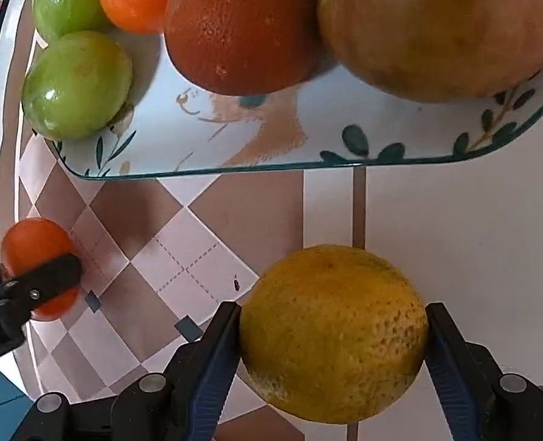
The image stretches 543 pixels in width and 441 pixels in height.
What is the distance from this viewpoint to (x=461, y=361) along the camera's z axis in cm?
7.3

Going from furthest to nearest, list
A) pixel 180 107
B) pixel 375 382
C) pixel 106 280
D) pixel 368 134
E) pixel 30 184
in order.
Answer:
pixel 30 184
pixel 106 280
pixel 180 107
pixel 368 134
pixel 375 382

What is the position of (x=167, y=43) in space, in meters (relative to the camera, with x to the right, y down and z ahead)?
(-0.035, -0.055, 0.106)

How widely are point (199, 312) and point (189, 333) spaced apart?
0.014 m

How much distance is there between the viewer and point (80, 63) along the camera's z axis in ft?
0.461

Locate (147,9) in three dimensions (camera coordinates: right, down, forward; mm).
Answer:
(-54, -84, 129)

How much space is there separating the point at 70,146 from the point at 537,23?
0.681 feet

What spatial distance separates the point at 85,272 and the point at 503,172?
234 mm

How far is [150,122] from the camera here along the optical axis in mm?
170

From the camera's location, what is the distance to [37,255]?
0.181 metres

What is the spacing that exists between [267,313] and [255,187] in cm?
7.3

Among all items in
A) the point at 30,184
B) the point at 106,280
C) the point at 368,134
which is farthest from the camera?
the point at 30,184

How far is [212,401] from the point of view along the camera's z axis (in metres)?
0.081

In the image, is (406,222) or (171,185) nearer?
(406,222)

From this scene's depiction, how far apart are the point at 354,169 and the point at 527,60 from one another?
79 mm

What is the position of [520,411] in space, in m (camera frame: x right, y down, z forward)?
(0.047, 0.038, 0.054)

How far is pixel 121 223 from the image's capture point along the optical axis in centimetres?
19.7

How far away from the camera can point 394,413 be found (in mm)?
133

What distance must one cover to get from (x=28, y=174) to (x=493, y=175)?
1.026 ft

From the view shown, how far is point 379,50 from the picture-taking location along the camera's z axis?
77mm

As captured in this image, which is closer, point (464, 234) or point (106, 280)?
point (464, 234)

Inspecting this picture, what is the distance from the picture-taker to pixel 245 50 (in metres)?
0.099

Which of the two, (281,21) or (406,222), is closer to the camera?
(281,21)
